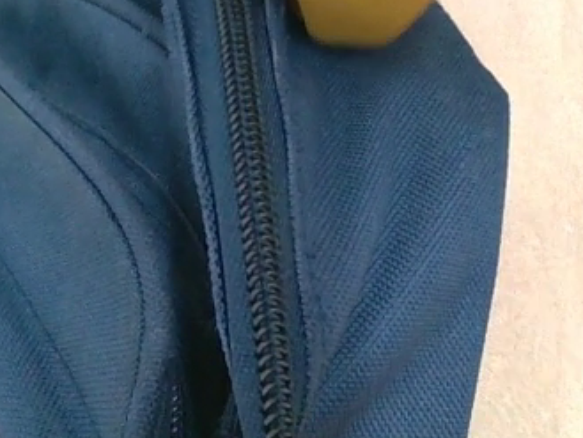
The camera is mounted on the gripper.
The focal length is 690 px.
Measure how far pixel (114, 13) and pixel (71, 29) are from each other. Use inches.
0.5 inches
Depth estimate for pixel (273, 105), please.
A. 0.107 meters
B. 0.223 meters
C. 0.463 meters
A
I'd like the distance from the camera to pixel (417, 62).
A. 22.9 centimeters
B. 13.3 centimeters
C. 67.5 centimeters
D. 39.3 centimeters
B
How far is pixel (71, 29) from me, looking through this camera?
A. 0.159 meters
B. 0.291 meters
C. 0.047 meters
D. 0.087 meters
A
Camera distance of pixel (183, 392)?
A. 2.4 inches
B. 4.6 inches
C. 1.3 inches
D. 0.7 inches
B
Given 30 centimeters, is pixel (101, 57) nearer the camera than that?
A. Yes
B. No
A
